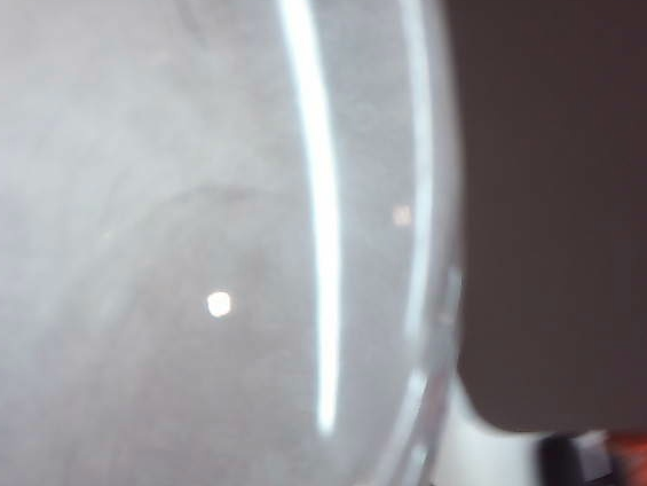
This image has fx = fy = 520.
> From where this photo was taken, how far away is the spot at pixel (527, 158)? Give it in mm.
Roughly 378 millimetres.
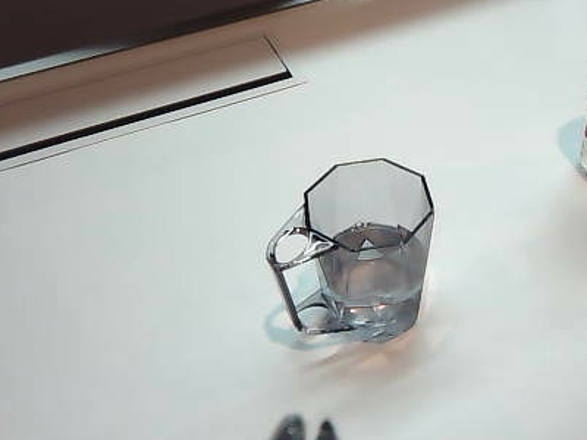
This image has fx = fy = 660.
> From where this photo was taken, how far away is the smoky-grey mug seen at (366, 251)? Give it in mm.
Roughly 375 millimetres.
